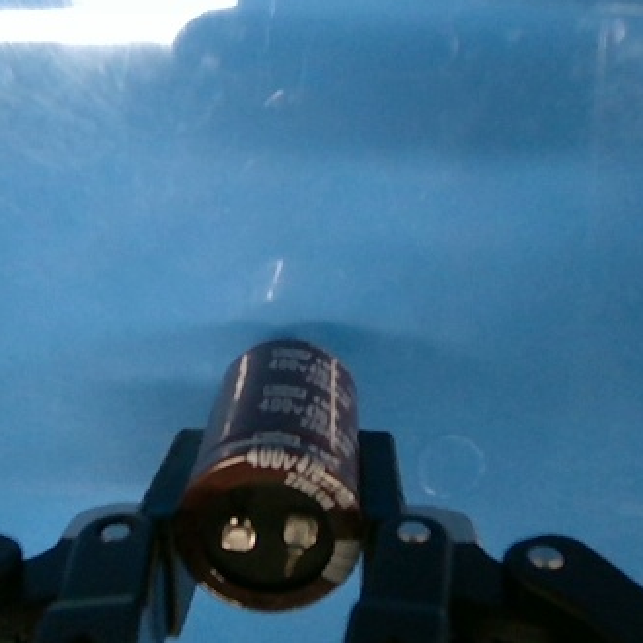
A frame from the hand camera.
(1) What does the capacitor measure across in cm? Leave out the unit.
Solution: 2.9
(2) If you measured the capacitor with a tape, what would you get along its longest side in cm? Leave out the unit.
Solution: 5.2
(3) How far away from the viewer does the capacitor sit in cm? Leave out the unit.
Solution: 11.8
